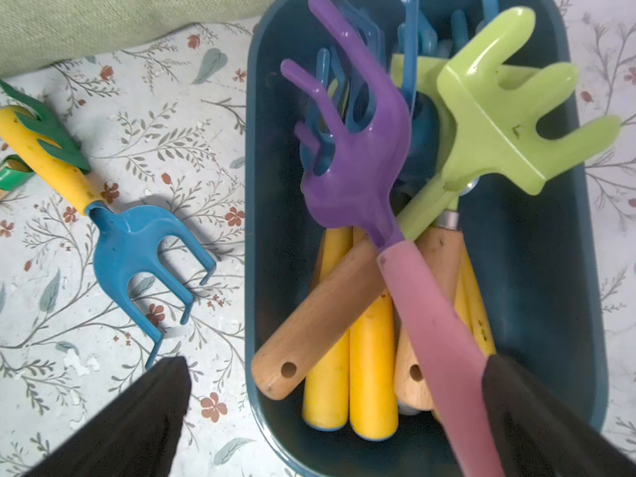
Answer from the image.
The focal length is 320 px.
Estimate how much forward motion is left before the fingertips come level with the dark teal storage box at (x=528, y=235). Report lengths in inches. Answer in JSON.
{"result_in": 4.0}

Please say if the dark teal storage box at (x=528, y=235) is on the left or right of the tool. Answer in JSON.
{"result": "right"}

